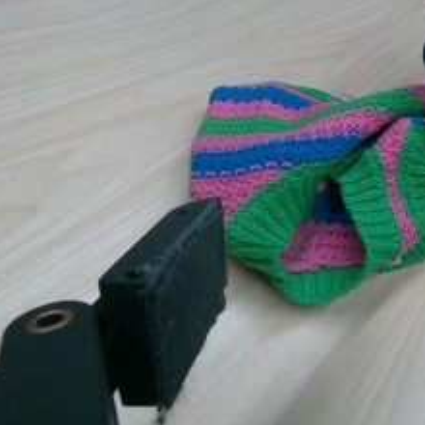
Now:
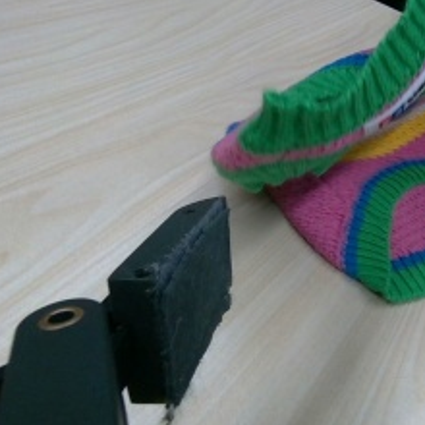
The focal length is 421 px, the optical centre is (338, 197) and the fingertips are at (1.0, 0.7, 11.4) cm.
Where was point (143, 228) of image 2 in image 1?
[167, 192]
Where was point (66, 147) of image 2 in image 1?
[95, 110]
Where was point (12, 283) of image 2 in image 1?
[41, 235]
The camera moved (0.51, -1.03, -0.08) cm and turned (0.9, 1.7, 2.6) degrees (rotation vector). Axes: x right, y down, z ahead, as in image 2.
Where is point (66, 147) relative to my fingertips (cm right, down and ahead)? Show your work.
Same point in image 1: (95, 110)
Lens distortion: small
Corrected for the turn = (95, 110) rotated by (-0.9, -1.7, -2.6) degrees = (75, 127)
Disparity in y = 127 - 147 = -20 px
Pixels from centre = 127 - 197 = -70 px
Depth = (focal length * move down - pixels from centre * move ahead) / disparity = (421 * (-1.03) - (-70) * (-0.08)) / (-20) = (-433.63 - 5.6) / (-20) = -439.23 / (-20) = 22.0 cm
Right of the camera = (x - centre x) * depth / focal length = (66 - 338) * 22.0 / 421 = -14.2 cm
Down from the camera = (y - centre y) * depth / focal length = (147 - 197) * 22.0 / 421 = -2.6 cm
From the fingertips = (right, down, depth) - fingertips = (-14.2, -2.6, 22.0) - (1.0, 0.7, 11.4) = (-15.2, -3.3, 10.6) cm
Between the fingers? no
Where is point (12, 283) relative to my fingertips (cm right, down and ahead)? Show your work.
Same point in image 1: (41, 235)
Lens distortion: small
Corrected for the turn = (41, 235) rotated by (-0.9, -1.7, -2.6) degrees = (24, 257)
Disparity in y = 257 - 283 = -26 px
Pixels from centre = 257 - 197 = 60 px
Depth = (focal length * move down - pixels from centre * move ahead) / disparity = (421 * (-1.03) - 60 * (-0.08)) / (-26) = (-433.63 - (-4.8)) / (-26) = -428.83 / (-26) = 16.5 cm
Right of the camera = (x - centre x) * depth / focal length = (12 - 338) * 16.5 / 421 = -12.8 cm
Down from the camera = (y - centre y) * depth / focal length = (283 - 197) * 16.5 / 421 = 3.4 cm
From the fingertips = (right, down, depth) - fingertips = (-12.8, 3.4, 16.5) - (1.0, 0.7, 11.4) = (-13.8, 2.7, 5.1) cm
Between the fingers? no
